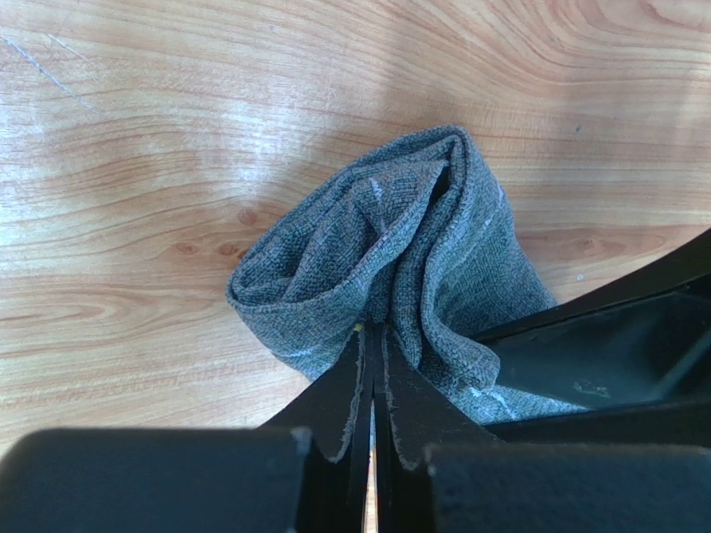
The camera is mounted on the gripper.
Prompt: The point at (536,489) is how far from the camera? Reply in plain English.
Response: The depth is 0.031m.

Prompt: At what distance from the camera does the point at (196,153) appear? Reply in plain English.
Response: 0.134m from the camera.

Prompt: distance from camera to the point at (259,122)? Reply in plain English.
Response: Depth: 0.137m.

